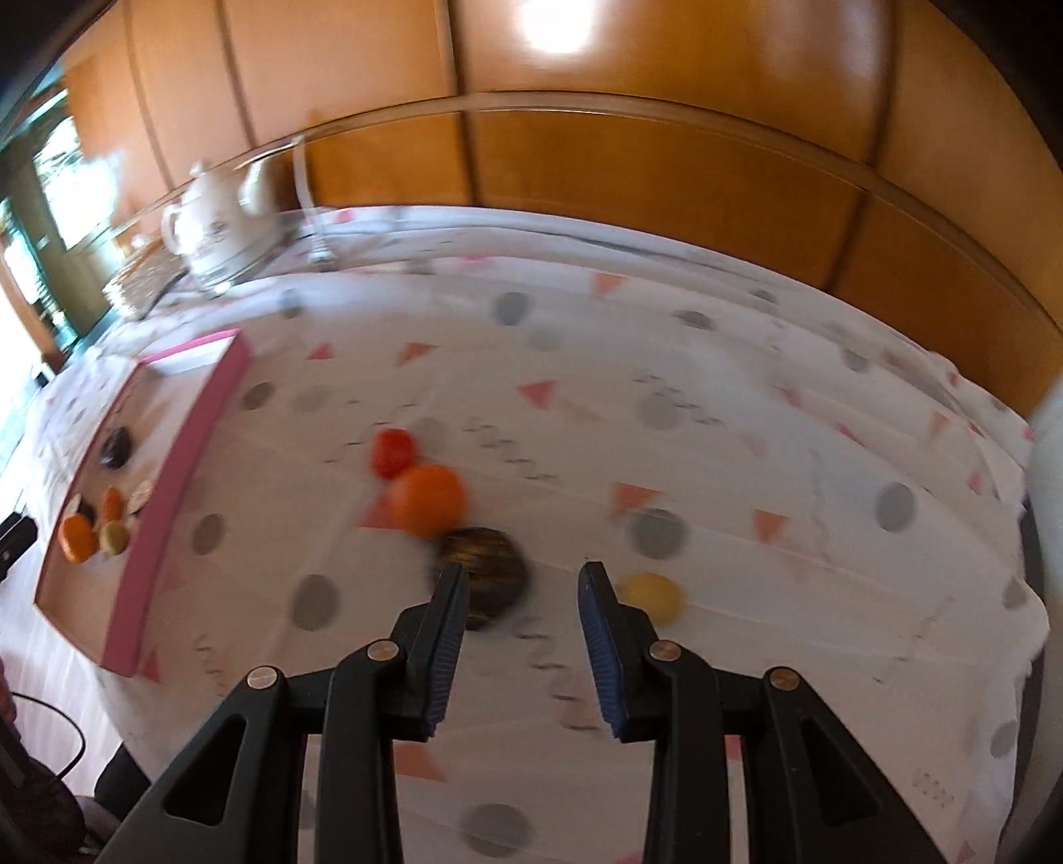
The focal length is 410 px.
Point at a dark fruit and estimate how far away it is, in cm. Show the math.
Pixel: (496, 568)
Opposite edges: (445, 534), (510, 609)
Span in the image = sqrt((510 - 445)^2 + (609 - 534)^2) = 99 px
Physical span: about 4.7 cm
Depth = focal length * physical span / span in the image = 410 * 4.7 / 99 = 19.5 cm
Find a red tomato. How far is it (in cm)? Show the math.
Pixel: (392, 454)
Opposite edges: (370, 466), (412, 436)
Span in the image = sqrt((412 - 370)^2 + (466 - 436)^2) = 52 px
Physical span: about 3.0 cm
Depth = focal length * physical span / span in the image = 410 * 3.0 / 52 = 23.7 cm
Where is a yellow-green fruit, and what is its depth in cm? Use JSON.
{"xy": [651, 592], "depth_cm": 17.3}
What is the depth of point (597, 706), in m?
0.161
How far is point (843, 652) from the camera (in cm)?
15.7
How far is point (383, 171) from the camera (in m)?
0.384
